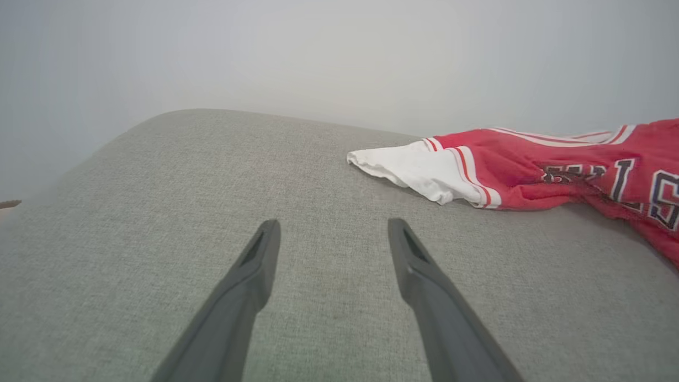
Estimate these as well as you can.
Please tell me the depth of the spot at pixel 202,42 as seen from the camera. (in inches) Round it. 18 inches.
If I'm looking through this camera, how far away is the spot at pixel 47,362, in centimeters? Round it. 15 centimeters.
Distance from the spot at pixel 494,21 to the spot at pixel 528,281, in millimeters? 422 millimeters.
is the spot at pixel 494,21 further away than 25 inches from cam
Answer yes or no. No.
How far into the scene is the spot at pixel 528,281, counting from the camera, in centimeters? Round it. 21 centimeters.
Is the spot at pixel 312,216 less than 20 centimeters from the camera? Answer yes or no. No.
